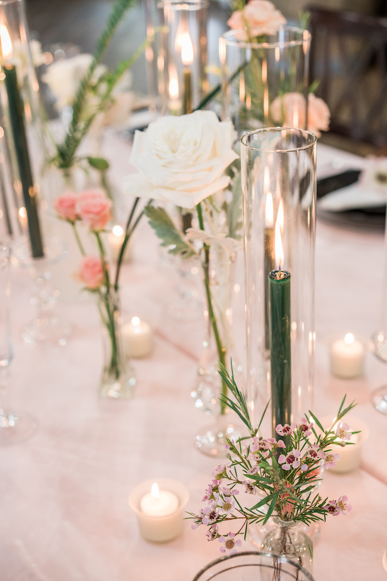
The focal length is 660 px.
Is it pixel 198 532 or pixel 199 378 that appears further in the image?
pixel 199 378

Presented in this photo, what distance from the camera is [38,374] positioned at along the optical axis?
1068mm

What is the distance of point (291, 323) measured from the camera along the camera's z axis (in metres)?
0.64

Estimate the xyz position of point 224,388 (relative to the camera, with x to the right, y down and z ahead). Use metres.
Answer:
(0.04, 0.13, 0.85)

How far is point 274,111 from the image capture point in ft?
3.18

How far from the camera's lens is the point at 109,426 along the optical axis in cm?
94

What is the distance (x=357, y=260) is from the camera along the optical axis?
4.23 feet

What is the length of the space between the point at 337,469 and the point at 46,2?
258 inches

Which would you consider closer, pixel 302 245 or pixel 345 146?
pixel 302 245

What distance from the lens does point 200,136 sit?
2.30ft

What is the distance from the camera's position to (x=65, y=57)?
73.5 inches

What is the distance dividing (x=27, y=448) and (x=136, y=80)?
14.4 ft

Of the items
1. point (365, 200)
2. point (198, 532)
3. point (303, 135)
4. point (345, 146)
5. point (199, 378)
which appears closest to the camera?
point (303, 135)

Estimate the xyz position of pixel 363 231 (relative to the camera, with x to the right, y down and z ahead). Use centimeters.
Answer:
(35, -12, 137)

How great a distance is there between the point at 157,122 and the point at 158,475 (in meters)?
0.43

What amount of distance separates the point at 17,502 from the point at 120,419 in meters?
0.19

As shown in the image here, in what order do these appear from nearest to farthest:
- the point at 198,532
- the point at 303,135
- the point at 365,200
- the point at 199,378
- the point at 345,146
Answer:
the point at 303,135
the point at 198,532
the point at 199,378
the point at 365,200
the point at 345,146

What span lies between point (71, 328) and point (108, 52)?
4718 mm

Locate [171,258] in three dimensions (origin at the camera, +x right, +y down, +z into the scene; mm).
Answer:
(-43, -63, 1296)

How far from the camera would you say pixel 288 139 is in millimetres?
666

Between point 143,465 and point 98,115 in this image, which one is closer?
point 143,465

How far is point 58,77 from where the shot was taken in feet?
4.83

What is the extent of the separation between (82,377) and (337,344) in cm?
40
